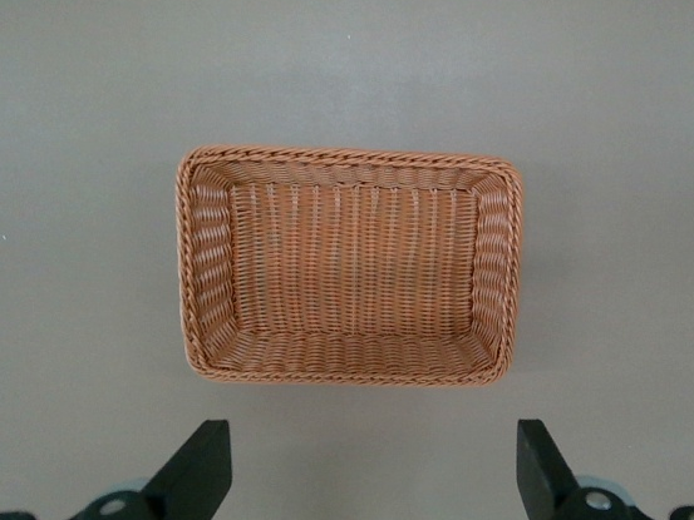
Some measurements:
Measured from the fingertips, the brown basket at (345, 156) is 34.9 centimeters away.
